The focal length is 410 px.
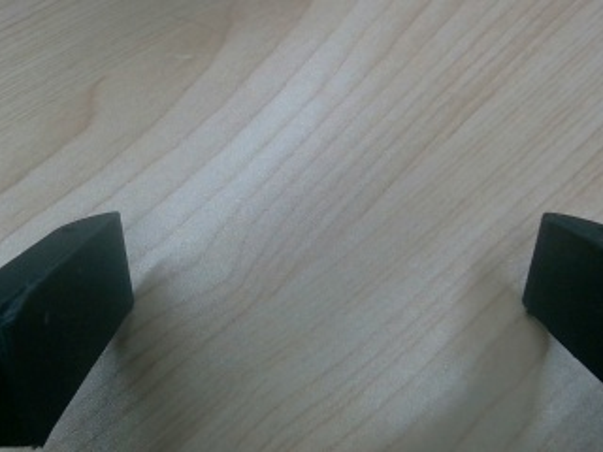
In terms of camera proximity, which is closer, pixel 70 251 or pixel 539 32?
pixel 70 251

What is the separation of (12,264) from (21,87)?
0.302 ft

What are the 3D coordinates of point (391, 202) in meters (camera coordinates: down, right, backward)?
(-0.006, 0.024, -0.112)

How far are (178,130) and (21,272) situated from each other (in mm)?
71

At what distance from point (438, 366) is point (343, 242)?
3.7cm

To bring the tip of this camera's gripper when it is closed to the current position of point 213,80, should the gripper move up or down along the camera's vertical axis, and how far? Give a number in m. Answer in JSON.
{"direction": "up", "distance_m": 0.049}

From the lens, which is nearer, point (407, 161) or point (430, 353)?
point (430, 353)

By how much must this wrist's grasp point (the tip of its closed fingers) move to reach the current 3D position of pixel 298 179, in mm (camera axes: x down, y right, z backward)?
(-15, -9, -3)

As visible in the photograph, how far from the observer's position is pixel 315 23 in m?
0.141

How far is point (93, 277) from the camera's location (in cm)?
7.1

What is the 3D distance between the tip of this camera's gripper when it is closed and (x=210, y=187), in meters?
0.036

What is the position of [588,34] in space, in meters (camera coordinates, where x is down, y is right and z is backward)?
(-0.066, 0.098, -0.141)

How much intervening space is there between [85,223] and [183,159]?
0.044 metres

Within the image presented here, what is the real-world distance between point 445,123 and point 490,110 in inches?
0.62

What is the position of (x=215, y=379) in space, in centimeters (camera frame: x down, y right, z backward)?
(3.5, -2.0, -9.3)

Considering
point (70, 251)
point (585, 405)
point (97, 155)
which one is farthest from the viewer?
point (97, 155)

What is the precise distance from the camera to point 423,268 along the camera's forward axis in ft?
0.343

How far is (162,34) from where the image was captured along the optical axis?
13.8 centimetres

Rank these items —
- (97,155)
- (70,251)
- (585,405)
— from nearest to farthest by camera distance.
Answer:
(70,251), (585,405), (97,155)

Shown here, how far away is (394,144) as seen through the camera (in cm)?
12.1

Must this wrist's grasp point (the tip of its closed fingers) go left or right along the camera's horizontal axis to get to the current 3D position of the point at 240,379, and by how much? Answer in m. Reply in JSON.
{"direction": "left", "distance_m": 0.022}

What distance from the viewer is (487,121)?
0.409ft

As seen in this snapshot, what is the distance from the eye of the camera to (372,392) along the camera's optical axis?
0.092 metres

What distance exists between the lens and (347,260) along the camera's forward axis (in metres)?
0.105

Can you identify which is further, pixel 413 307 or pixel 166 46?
pixel 166 46

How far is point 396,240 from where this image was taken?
0.354ft
